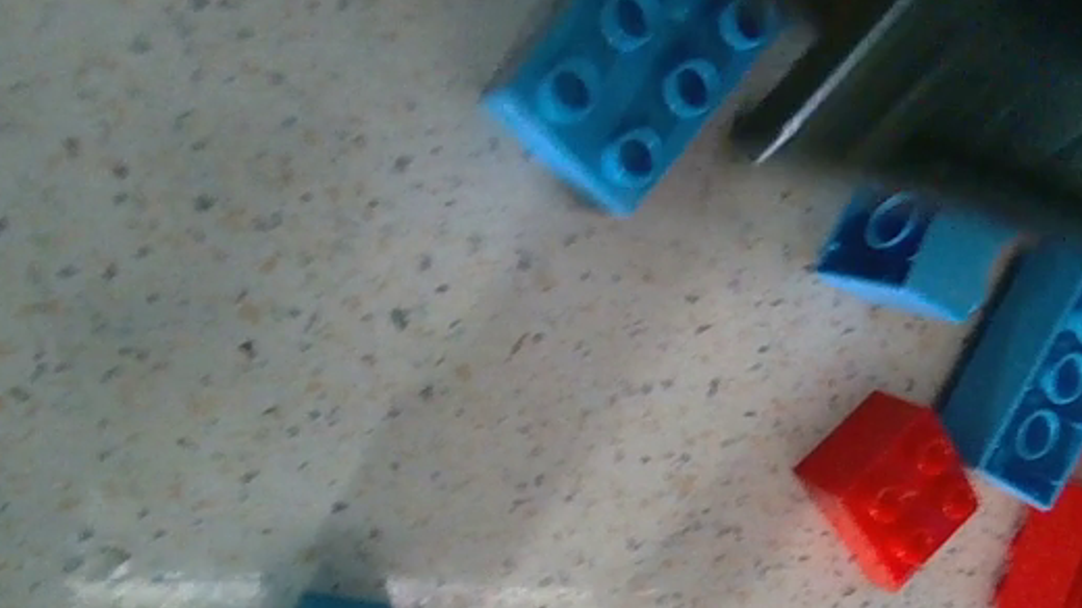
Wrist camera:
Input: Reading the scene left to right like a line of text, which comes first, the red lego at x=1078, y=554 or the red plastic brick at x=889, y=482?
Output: the red plastic brick
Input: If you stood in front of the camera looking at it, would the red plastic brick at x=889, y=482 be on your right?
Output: no
